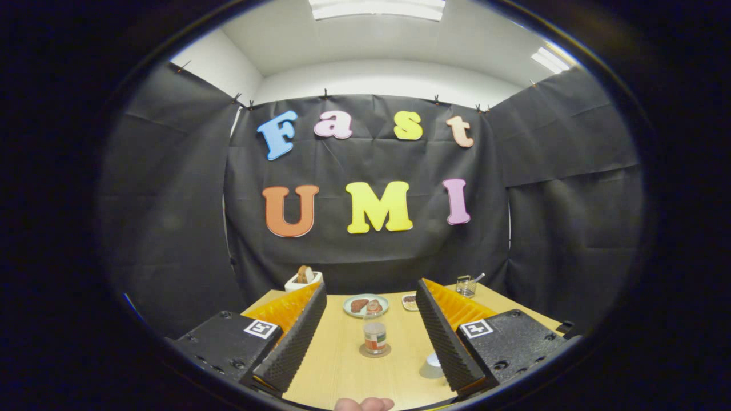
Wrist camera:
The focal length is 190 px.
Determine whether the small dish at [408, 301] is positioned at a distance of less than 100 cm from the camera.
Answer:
yes
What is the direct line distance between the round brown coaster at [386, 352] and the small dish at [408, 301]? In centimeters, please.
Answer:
Close to 36.5 cm.
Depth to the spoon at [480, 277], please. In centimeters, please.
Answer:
69.9 cm, roughly.
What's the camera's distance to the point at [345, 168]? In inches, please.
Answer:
The point at [345, 168] sits about 40.1 in away.
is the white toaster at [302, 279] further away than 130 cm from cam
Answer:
no
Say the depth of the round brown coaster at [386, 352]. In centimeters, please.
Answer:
That's 41.5 cm.
